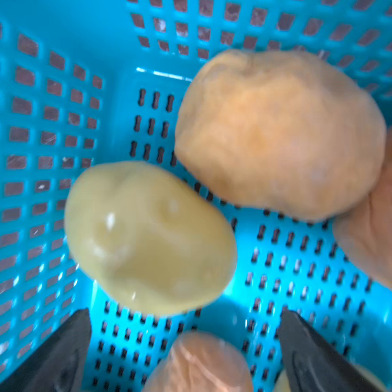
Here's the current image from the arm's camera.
Would you say the end effector should go up or down, in its camera view, to point directly at the pale potato seen at (147,237)? Reply in plain English.

It has to go up to point at the pale potato seen at (147,237).

Determine whether the orange potato seen at (201,361) is within 4.2 cm of the end-effector fingertips. (Y/N)

N

Determine if the end effector, advanced 1 cm along its pointing direction, would still be short of the pale potato seen at (147,237). (Y/N)

Y

Where's the pale potato seen at (147,237) relative to the claw, left or right? Reply in plain English.

Confirmed: left.

